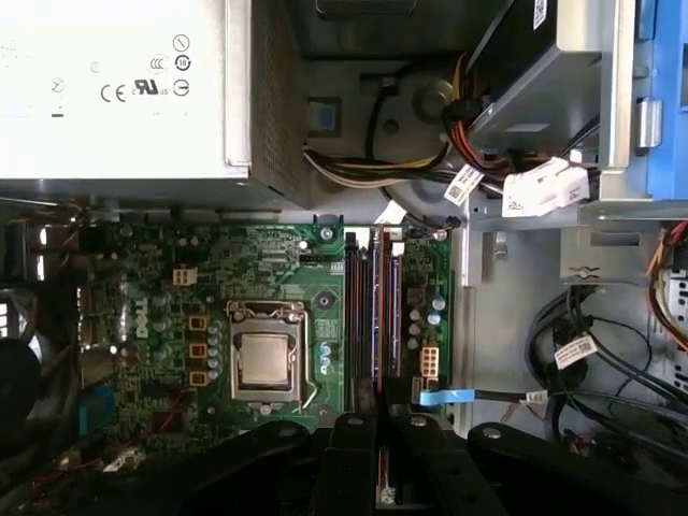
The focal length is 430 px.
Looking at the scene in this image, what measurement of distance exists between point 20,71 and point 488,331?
0.908 ft

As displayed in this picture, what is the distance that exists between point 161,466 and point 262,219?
18.1 cm

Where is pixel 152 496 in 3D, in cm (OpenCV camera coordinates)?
(-3.6, 4.4, 7.9)

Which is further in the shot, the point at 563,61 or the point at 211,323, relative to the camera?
the point at 211,323

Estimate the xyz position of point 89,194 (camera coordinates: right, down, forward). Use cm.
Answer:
(-11.0, -3.0, 18.2)

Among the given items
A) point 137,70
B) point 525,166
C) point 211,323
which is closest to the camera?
point 137,70

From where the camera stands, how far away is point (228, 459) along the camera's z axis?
9.3cm

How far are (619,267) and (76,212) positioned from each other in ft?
0.96

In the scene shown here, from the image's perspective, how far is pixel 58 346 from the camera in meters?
0.22

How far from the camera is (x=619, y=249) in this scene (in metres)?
0.23

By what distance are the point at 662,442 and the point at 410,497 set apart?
0.24 metres

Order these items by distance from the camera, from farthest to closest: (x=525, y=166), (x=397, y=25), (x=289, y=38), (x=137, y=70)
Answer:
1. (x=525, y=166)
2. (x=397, y=25)
3. (x=289, y=38)
4. (x=137, y=70)

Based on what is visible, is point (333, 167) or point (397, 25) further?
point (333, 167)

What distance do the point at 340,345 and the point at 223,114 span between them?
182 mm

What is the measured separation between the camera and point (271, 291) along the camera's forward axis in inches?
10.89

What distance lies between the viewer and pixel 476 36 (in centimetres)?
22.9

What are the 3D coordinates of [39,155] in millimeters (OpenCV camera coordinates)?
(-97, -34, 133)

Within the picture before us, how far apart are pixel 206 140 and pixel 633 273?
0.736 ft

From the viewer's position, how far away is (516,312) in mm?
289

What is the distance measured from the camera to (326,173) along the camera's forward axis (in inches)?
10.23

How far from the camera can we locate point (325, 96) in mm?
278

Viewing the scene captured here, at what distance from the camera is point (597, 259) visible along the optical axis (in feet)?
0.74

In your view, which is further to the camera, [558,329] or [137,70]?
[558,329]
